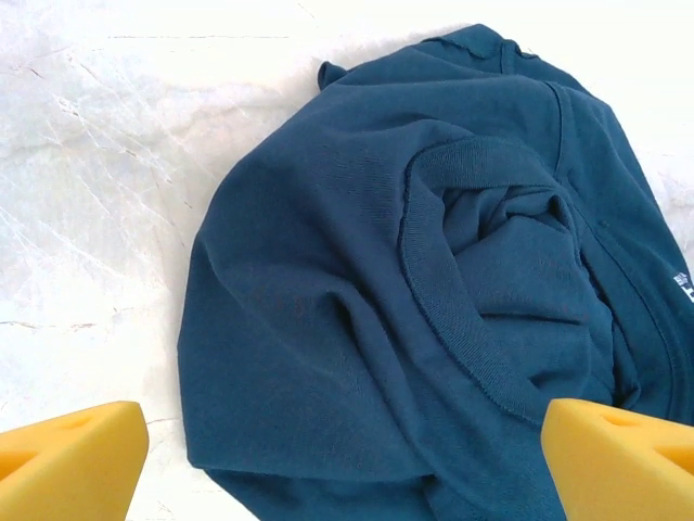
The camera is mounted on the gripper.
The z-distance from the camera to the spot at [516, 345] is 196 mm.
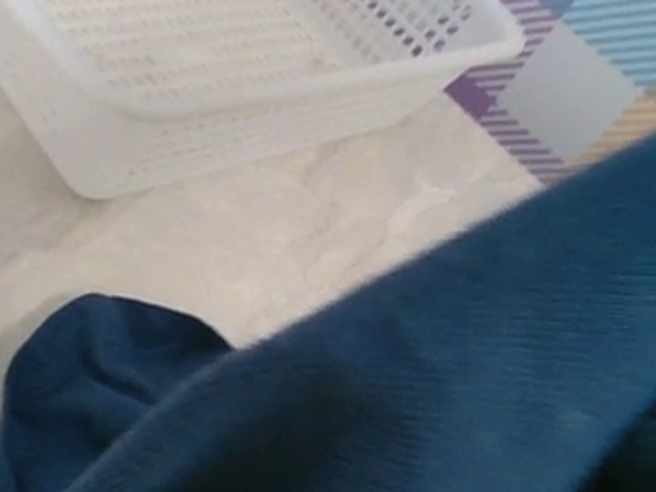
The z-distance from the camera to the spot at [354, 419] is 75 mm.
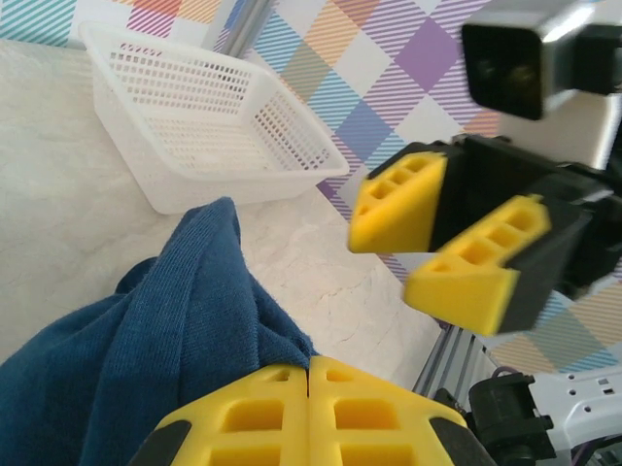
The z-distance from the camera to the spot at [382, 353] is 544 mm.
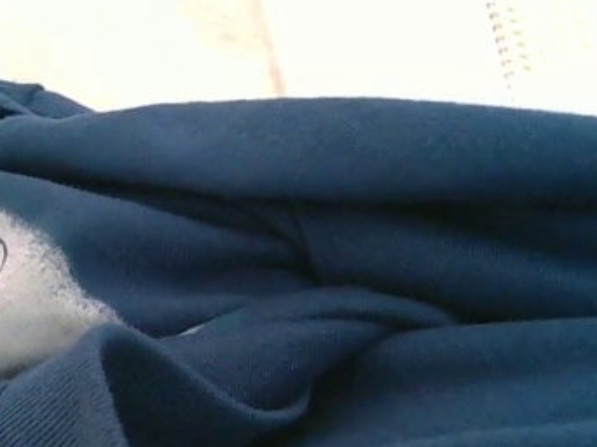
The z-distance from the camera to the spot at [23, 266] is 144 mm.
